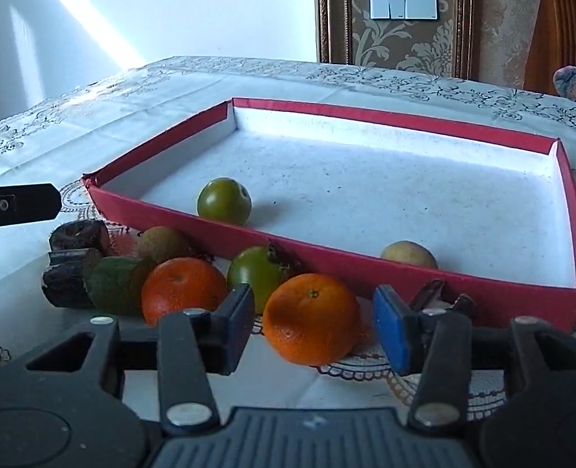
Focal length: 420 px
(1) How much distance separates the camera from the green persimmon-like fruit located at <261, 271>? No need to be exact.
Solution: ~0.20 meters
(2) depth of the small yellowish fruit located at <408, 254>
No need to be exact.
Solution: ~0.20 meters
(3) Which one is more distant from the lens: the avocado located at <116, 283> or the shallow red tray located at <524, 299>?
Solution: the avocado
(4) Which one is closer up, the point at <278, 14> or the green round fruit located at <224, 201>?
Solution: the green round fruit located at <224, 201>
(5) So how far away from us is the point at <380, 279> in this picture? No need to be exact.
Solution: ~0.20 meters
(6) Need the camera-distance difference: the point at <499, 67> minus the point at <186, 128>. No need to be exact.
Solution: ~0.66 meters
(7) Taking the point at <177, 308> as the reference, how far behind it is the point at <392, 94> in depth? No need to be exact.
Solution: ~0.31 meters
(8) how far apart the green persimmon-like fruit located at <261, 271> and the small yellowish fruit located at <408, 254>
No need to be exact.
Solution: ~0.07 meters
